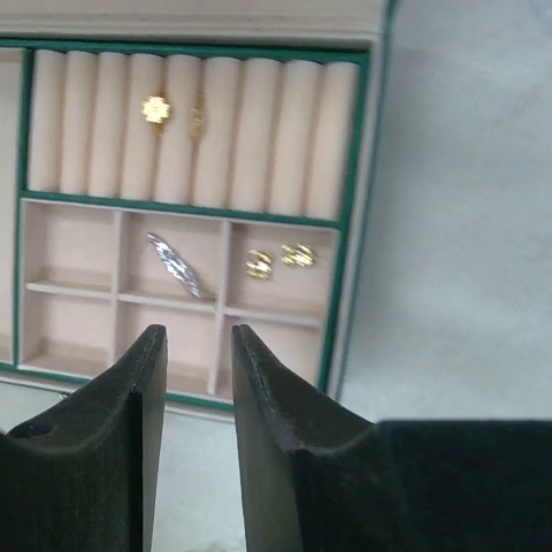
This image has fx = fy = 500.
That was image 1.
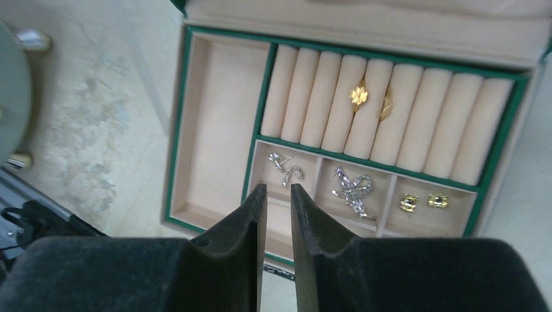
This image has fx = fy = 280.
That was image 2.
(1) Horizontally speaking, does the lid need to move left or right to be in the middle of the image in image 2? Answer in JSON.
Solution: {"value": "left"}
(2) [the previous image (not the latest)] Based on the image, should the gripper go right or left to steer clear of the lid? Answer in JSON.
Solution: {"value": "left"}
